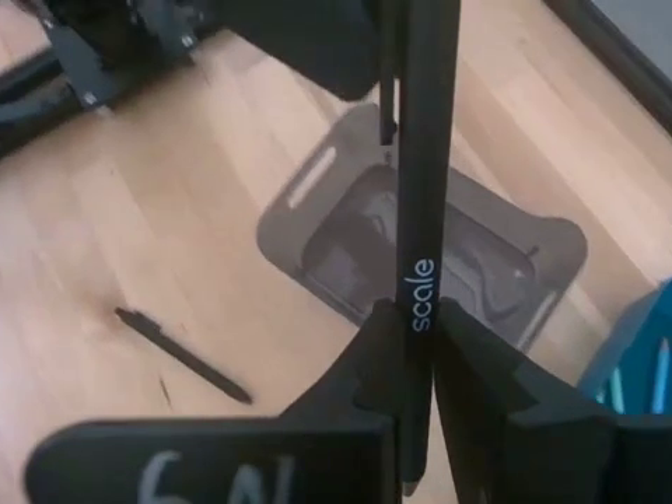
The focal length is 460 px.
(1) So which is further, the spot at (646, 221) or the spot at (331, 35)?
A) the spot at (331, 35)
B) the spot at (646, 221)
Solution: B
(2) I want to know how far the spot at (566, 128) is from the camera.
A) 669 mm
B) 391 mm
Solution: B
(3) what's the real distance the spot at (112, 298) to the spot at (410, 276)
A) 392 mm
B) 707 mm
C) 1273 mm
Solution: A
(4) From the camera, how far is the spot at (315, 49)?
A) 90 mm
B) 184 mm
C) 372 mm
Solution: A
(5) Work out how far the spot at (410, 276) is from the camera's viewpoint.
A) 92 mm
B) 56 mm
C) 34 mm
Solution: A
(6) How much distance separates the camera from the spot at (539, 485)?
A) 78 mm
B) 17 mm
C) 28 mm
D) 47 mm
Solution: D
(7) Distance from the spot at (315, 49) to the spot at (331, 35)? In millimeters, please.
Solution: 5 mm
